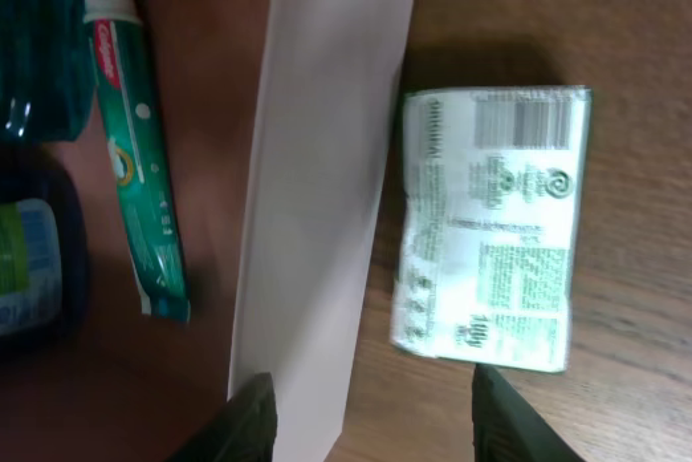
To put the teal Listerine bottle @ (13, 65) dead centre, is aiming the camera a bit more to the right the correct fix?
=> no
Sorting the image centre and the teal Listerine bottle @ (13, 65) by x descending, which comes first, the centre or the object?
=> the centre
